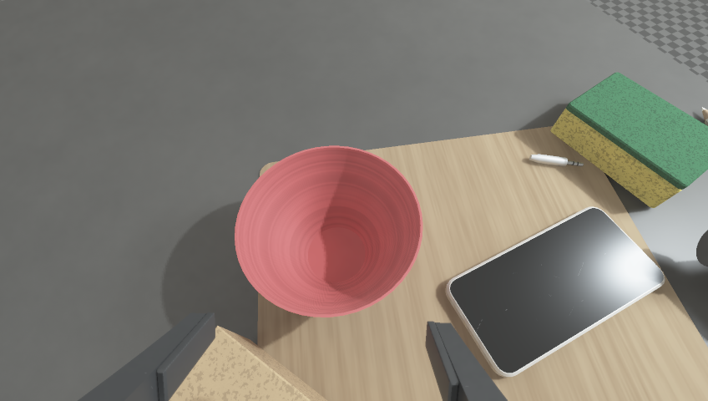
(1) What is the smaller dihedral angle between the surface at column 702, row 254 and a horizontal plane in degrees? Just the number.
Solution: 90
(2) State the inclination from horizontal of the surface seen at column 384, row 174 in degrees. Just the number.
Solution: 66
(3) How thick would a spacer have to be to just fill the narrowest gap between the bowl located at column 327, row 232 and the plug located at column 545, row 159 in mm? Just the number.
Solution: 140
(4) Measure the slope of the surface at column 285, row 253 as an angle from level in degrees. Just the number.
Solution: 57
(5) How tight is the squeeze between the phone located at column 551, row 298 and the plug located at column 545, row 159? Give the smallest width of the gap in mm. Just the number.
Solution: 41
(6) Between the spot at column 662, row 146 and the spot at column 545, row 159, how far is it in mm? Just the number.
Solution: 77
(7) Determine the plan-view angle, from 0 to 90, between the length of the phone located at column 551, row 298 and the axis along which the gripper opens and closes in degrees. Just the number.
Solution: 28
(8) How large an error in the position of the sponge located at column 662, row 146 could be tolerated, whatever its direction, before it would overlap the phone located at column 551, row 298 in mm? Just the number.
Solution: 36
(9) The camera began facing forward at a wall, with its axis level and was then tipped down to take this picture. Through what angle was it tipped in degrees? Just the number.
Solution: 60
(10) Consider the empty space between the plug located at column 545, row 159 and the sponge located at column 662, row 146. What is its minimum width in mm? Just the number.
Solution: 8
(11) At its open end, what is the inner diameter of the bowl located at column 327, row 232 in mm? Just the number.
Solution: 112
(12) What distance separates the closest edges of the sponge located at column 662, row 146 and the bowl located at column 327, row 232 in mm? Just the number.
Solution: 169
